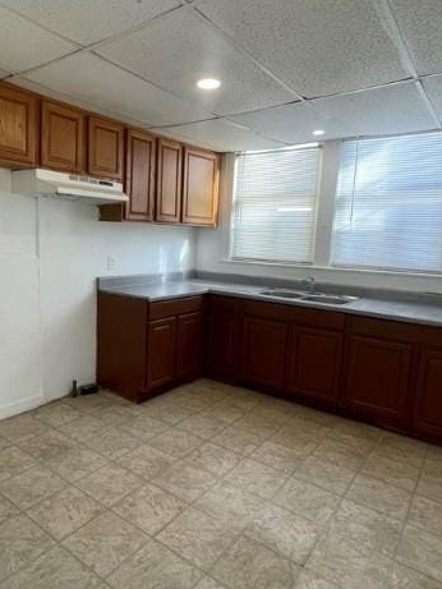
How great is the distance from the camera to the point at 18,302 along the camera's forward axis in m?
2.84

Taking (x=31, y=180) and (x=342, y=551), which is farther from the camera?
(x=31, y=180)

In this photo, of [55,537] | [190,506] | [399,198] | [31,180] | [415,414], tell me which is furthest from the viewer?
[399,198]

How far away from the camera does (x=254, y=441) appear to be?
2.84 metres

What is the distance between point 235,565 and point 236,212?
3346 millimetres

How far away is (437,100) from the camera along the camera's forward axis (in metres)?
2.63

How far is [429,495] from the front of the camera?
7.86ft

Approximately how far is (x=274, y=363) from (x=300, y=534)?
66.0 inches

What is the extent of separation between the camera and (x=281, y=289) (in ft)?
13.5

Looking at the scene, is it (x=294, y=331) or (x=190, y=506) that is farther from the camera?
(x=294, y=331)

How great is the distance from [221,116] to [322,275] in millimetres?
1767

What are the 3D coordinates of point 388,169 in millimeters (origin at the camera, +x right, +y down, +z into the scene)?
(1417, -1078, 3555)

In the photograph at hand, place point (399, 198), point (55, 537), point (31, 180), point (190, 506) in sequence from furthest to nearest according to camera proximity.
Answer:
point (399, 198) > point (31, 180) > point (190, 506) > point (55, 537)

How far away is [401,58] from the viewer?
2.04 meters

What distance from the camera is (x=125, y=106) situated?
2.78 metres

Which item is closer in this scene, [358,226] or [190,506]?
[190,506]

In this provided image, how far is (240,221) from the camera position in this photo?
14.3ft

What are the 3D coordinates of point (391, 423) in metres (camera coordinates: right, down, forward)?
(1.25, 0.97, 3.10)

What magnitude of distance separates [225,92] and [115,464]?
2.42 meters

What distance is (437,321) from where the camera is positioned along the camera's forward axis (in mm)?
2850

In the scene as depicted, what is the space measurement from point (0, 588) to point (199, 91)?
108 inches

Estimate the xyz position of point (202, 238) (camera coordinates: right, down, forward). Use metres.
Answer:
(-0.24, -0.66, 4.59)

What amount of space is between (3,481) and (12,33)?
2321 millimetres
